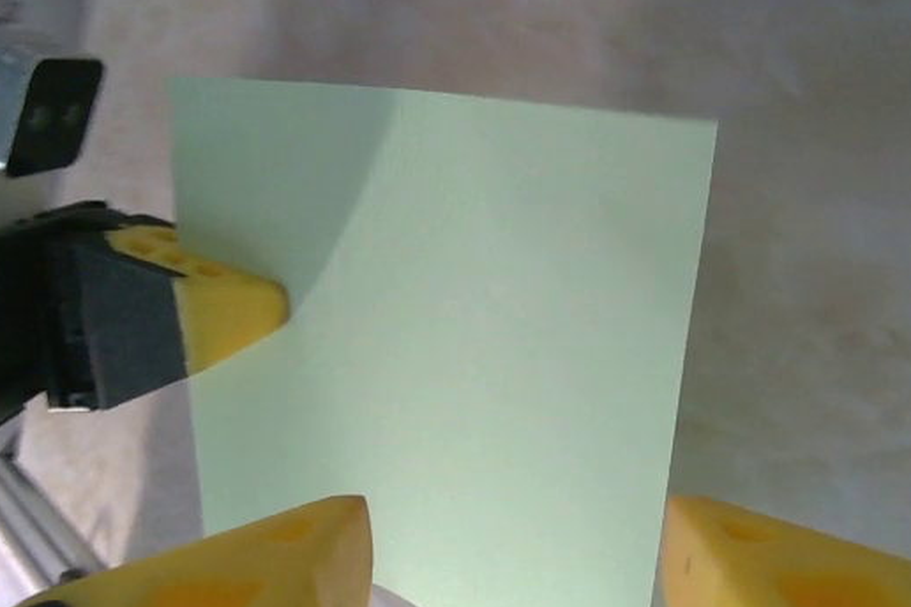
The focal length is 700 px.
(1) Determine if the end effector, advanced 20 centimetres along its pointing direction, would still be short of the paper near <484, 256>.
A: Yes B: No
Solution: B
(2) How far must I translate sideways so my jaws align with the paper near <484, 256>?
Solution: left by 0.9 centimetres
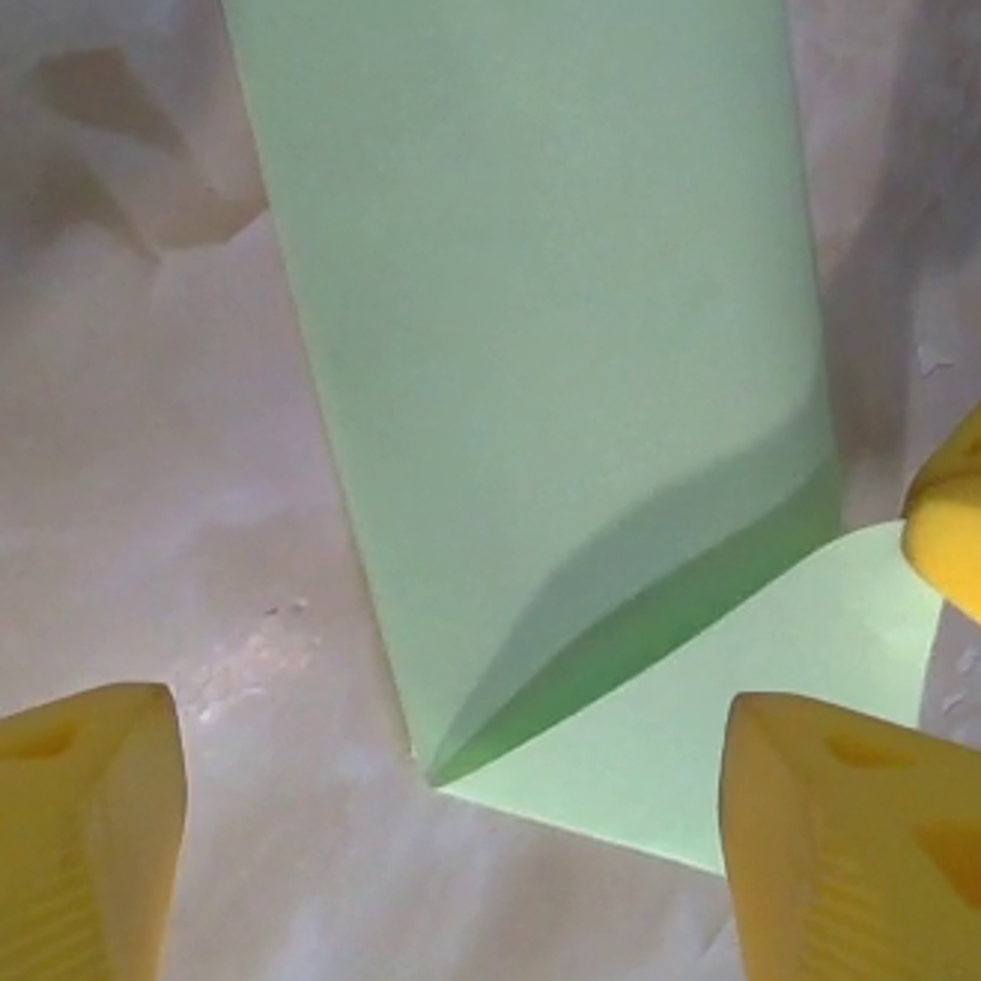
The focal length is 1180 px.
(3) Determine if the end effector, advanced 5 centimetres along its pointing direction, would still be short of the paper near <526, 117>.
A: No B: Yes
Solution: B
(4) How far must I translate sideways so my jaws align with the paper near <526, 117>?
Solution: right by 0.9 centimetres
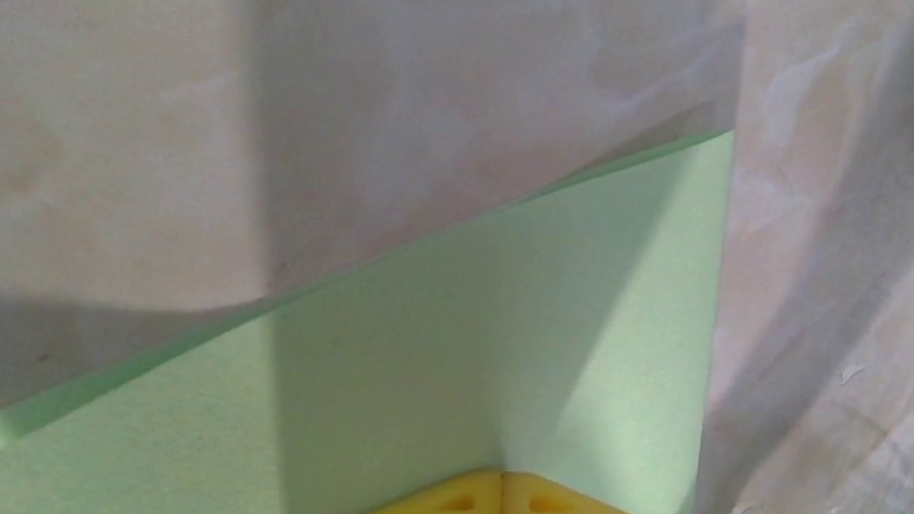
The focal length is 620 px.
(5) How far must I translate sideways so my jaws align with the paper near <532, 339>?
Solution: right by 0.4 centimetres
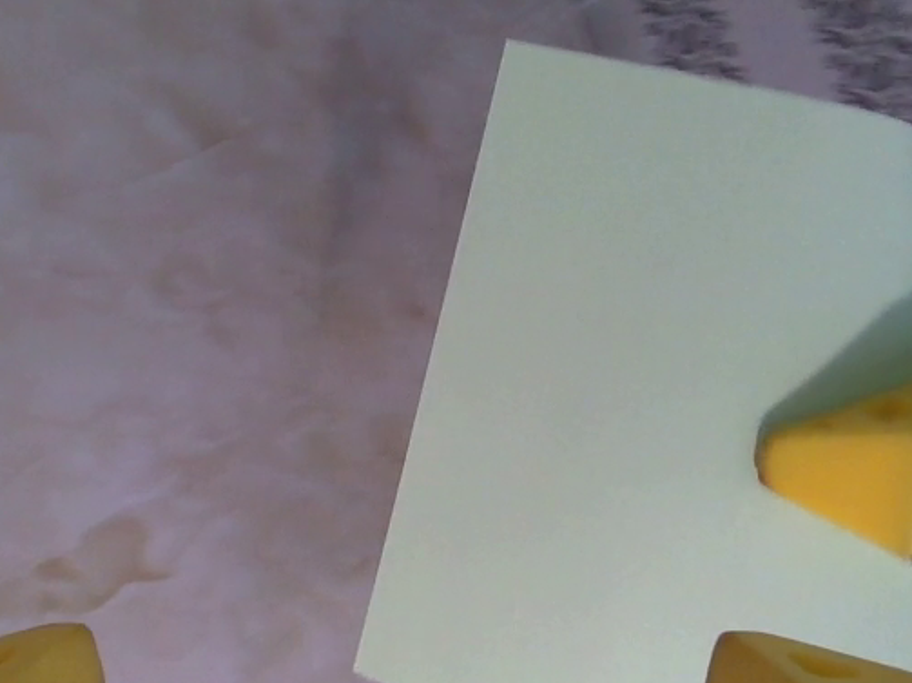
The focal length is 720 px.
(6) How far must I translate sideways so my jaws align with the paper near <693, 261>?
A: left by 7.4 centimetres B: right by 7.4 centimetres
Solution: B
